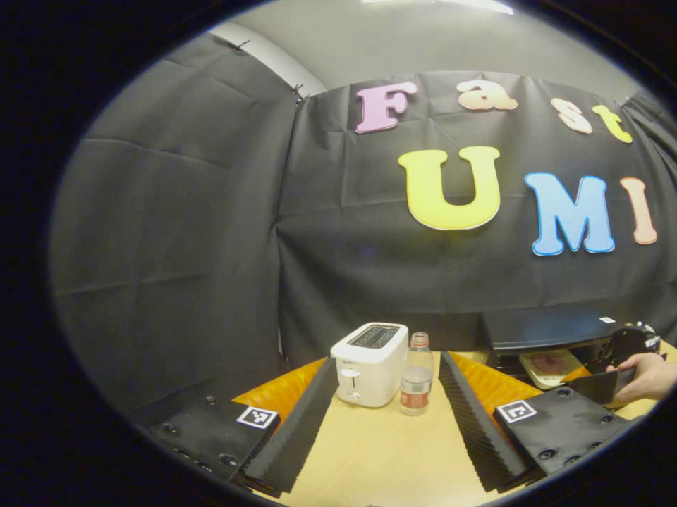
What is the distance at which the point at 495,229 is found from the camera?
0.575 meters

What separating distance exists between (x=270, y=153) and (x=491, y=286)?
101.3cm

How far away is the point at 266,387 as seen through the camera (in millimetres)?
98

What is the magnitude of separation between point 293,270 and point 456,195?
66.6 centimetres

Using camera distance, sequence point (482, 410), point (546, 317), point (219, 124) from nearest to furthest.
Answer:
point (482, 410) → point (546, 317) → point (219, 124)

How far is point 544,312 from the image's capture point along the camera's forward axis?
1.211ft

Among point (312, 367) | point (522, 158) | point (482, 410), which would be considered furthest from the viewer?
point (522, 158)

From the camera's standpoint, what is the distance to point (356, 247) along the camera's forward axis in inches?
31.13

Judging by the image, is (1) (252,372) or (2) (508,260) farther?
(1) (252,372)

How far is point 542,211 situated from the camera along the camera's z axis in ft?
1.604

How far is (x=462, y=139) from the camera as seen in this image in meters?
0.624

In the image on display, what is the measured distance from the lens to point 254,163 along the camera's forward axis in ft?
2.567

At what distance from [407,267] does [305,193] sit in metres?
0.525

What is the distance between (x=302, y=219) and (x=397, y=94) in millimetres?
770

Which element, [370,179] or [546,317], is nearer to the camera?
[546,317]

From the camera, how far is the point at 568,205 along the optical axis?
0.432 m

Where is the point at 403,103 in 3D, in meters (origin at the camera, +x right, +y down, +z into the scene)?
(0.237, -0.742, 0.744)

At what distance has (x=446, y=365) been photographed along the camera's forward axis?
4.41 inches

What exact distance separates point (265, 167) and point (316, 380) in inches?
35.49

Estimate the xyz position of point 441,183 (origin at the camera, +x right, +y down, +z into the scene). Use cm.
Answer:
(33.7, -27.3, 66.5)

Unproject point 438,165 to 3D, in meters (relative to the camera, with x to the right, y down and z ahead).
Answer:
(0.330, -0.348, 0.663)

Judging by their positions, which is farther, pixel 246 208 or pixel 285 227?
pixel 285 227

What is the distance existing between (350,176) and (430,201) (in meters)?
0.326
